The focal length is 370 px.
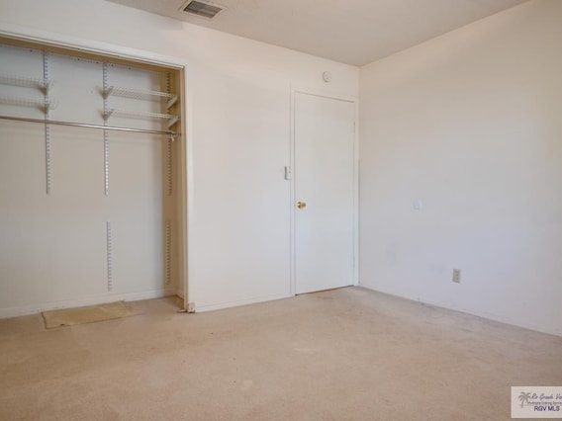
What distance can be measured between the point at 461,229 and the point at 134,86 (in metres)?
3.42

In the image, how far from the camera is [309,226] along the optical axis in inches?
158

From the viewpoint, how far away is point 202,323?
9.86 feet

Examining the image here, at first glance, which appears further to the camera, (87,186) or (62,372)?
(87,186)

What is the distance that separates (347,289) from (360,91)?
231 centimetres

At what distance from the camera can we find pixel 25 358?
229 centimetres

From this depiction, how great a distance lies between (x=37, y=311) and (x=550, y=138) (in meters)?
4.42

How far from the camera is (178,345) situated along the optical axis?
8.38 feet

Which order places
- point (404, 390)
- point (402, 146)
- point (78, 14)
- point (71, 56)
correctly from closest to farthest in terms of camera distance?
point (404, 390)
point (78, 14)
point (71, 56)
point (402, 146)

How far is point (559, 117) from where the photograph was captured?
9.13 feet

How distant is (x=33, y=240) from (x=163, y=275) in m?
1.24

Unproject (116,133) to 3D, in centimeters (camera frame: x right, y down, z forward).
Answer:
(-162, -75, 354)

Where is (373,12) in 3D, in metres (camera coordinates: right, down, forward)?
(0.76, -1.63, 3.04)

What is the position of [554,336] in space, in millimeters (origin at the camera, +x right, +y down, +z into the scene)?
(2018, 931, 2782)

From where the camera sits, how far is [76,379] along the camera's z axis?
2035 mm

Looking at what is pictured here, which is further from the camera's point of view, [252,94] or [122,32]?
[252,94]

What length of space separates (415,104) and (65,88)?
3.35 meters

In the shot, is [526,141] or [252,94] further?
[252,94]

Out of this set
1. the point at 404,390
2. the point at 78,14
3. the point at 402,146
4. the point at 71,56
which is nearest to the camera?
the point at 404,390

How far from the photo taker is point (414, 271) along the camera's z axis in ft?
12.4

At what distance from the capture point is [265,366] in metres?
2.26

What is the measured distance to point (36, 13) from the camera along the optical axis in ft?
8.56

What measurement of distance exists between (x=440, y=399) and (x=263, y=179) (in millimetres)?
2378
